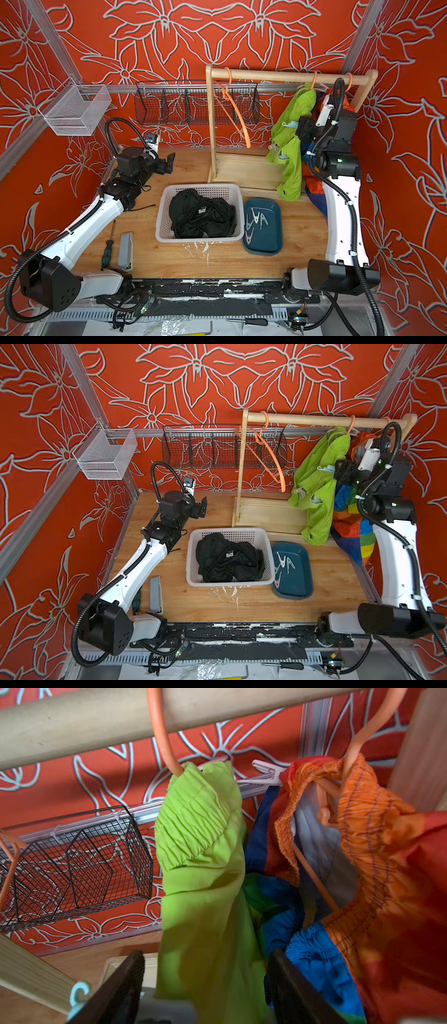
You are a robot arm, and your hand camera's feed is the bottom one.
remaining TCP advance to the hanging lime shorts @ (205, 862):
5.1 centimeters
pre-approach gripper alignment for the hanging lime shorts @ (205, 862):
left by 0.2 centimeters / up by 2.4 centimeters
